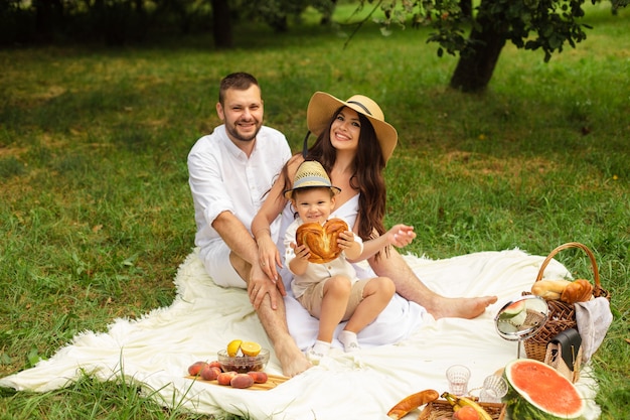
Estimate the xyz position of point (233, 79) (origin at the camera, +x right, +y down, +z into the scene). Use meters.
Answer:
(-0.53, -0.86, 4.76)

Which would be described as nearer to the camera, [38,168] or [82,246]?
[82,246]

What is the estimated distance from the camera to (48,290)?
501 cm

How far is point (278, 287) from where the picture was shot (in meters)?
4.39

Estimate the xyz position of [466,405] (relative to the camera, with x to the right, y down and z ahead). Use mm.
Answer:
(686, 885, 3283)

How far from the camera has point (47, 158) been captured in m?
7.88

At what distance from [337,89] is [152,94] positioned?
2.89 m

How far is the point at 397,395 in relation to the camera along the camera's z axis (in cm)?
366

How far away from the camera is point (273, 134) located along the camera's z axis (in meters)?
5.09

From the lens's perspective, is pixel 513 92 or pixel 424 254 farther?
pixel 513 92

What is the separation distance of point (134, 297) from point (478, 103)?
601 cm

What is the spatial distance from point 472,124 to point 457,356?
510 centimetres

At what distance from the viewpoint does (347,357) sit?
4.03m

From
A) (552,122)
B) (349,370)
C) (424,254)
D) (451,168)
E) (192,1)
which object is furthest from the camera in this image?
(192,1)

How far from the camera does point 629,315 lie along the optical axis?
4594mm

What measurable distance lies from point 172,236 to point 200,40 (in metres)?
13.9

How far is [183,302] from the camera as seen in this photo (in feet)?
16.1

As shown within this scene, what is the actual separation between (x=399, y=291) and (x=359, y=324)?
2.13 feet

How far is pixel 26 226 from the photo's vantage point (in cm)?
609

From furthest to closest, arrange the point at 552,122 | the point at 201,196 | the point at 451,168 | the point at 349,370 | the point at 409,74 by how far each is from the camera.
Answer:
the point at 409,74, the point at 552,122, the point at 451,168, the point at 201,196, the point at 349,370

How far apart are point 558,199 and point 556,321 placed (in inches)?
111

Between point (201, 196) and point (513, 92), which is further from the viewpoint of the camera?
point (513, 92)

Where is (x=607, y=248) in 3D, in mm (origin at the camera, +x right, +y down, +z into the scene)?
(2181, 285, 5406)
